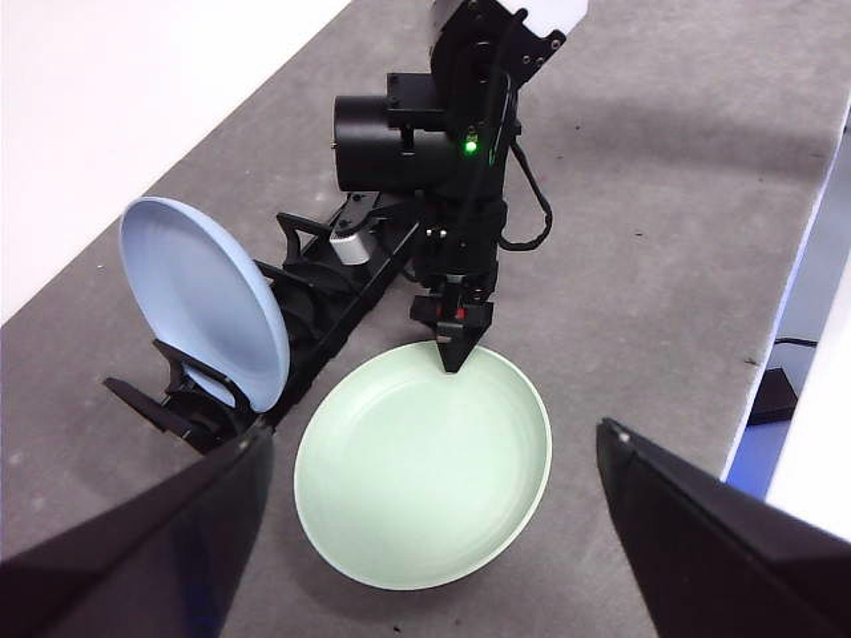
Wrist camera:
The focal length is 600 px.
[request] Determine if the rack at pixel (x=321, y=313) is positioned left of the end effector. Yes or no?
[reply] yes
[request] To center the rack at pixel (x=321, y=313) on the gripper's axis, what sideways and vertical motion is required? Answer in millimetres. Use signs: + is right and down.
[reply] (-106, 117)
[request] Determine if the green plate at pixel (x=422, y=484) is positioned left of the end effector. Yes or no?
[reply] yes
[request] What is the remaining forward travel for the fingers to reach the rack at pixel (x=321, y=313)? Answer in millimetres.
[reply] 410
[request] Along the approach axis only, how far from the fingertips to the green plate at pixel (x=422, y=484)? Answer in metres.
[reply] 0.275
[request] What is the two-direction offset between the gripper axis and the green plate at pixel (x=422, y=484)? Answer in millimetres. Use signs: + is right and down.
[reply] (-11, 209)
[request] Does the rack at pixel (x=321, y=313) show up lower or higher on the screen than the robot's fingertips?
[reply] higher
